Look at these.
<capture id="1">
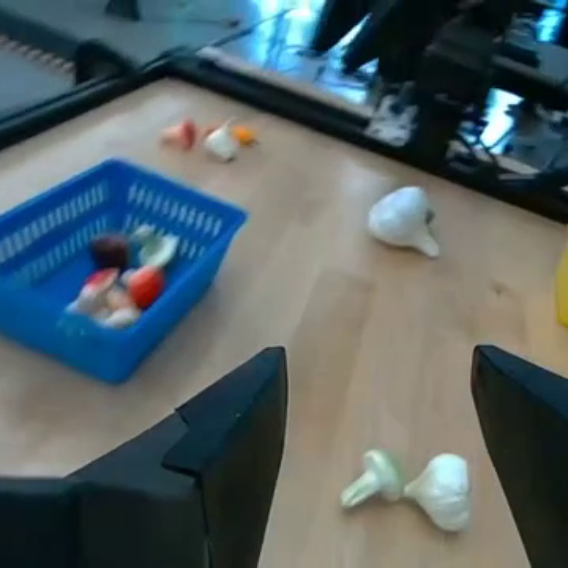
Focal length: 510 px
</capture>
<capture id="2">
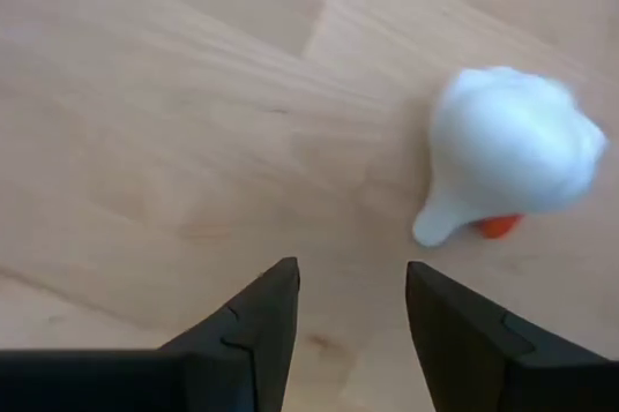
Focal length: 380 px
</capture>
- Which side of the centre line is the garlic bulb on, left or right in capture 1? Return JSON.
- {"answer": "right"}
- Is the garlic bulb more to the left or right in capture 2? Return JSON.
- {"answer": "right"}
